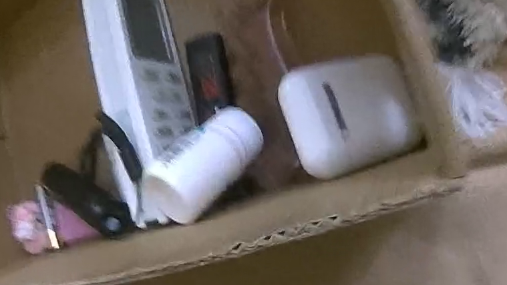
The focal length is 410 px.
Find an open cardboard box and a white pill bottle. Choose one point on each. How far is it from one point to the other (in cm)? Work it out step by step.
Open cardboard box: pixel (334, 218), depth ≈ 8.6 cm
White pill bottle: pixel (207, 162), depth ≈ 15.5 cm
Gap in the image plane ≈ 4.2 cm
Depth gap = 15.5 - 8.6 = 6.9 cm
Total distance = √(gap in the image plane² + depth gap²) = √(4.2² + 6.9²) = 8.1 cm
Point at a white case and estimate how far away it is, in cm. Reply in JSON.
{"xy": [347, 115], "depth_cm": 14.6}
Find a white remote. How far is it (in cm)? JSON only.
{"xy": [140, 59], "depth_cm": 17.0}
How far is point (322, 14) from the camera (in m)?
0.172
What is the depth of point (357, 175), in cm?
13.9
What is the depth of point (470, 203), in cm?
14.8
